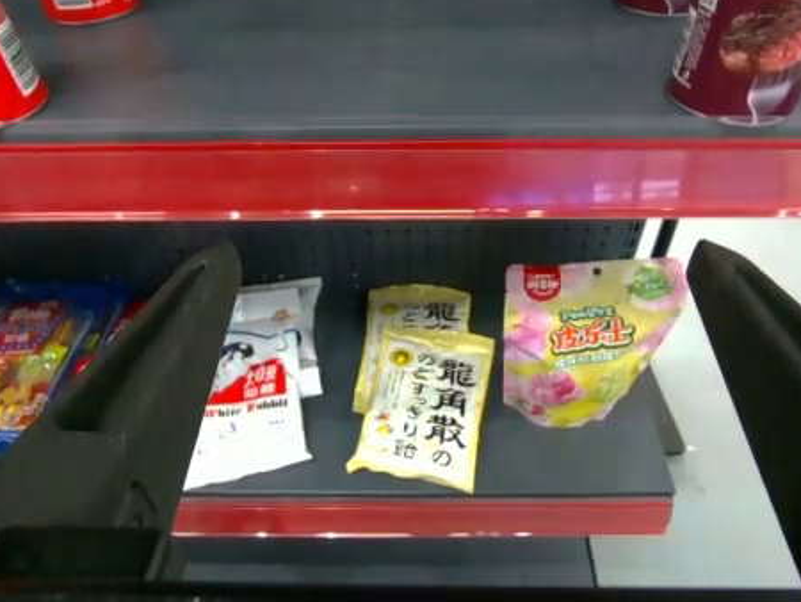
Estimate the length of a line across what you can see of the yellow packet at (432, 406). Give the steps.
Actual size ≈ 12.1 cm
Opposite edges: (373, 396), (482, 415)
Apparent size = √((482 − 373)² + (415 − 396)²) = 111 px
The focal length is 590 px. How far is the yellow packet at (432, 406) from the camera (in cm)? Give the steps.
Distance = focal length × actual size / apparent size = 590 × 12.1 / 111 = 64.3 cm
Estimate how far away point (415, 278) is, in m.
0.783
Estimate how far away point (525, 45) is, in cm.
37.4
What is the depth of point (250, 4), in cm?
45.0
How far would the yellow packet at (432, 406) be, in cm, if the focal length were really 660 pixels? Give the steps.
Distance = focal length × actual size / apparent size = 660 × 12.1 / 111 = 71.9 cm
